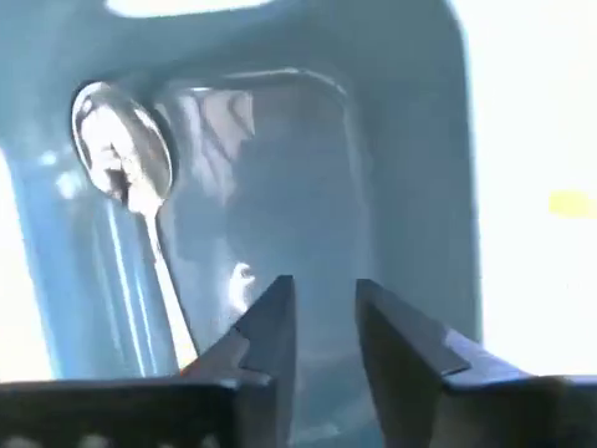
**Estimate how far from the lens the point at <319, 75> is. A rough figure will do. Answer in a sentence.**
I'd estimate 17 centimeters.

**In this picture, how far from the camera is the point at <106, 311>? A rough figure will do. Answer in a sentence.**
I'd say 18 centimeters.

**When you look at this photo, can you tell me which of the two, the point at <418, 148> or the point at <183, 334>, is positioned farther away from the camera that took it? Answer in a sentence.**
The more distant is the point at <183, 334>.

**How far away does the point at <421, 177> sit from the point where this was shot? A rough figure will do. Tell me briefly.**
15 centimeters.

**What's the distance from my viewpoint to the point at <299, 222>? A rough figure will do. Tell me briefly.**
About 19 centimeters.

